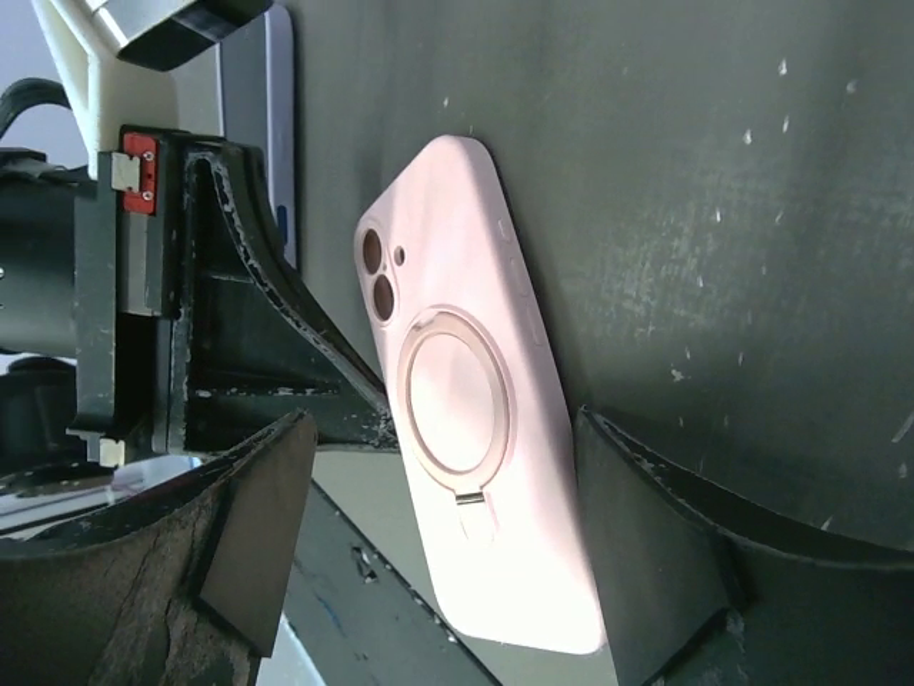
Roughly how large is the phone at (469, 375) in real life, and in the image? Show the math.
Real span ≈ 15.0 cm
Endpoints: (417, 156), (536, 648)
Span in pixels = √((536 − 417)² + (648 − 156)²) = 506 px
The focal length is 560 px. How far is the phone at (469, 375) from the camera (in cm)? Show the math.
Depth = focal length × real span ÷ span in pixels = 560 × 15.0 ÷ 506 = 16.6 cm
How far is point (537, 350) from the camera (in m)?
0.154
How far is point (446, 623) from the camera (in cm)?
22.2
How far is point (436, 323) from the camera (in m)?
0.175
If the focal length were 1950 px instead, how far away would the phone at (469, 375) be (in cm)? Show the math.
Depth = focal length × real span ÷ span in pixels = 1950 × 15.0 ÷ 506 = 57.8 cm
